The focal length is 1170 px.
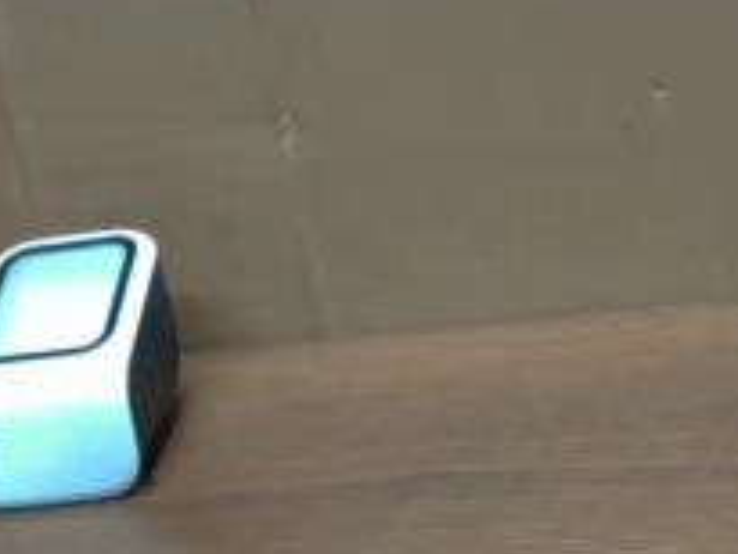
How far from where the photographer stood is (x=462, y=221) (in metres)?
0.620

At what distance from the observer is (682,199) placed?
0.594 metres

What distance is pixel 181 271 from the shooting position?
2.172ft

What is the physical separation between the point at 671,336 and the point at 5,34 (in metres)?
0.378

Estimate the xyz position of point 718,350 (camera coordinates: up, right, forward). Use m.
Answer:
(-0.036, 0.171, 0.560)

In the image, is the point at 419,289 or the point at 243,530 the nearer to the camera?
the point at 243,530

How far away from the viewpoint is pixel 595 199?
1.975 feet

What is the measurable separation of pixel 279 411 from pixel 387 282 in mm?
103

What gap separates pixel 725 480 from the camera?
0.454m

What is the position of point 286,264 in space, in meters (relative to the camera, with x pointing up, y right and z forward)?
(0.006, -0.044, 0.648)

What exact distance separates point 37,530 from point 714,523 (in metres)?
0.290

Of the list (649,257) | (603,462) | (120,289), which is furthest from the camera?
(649,257)

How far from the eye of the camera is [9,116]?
2.125 ft

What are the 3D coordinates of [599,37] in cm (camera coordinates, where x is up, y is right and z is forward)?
(11.6, 11.3, 57.3)

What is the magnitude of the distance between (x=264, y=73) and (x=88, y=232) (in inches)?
4.74

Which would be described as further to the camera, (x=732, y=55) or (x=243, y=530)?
(x=732, y=55)

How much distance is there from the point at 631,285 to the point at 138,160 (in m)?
0.272

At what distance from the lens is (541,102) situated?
23.23 inches

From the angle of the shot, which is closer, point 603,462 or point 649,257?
point 603,462

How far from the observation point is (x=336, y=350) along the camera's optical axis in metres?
0.641

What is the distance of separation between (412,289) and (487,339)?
2.01 inches

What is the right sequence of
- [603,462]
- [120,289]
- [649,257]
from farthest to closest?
[649,257] > [120,289] > [603,462]

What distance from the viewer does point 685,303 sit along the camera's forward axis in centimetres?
61.3
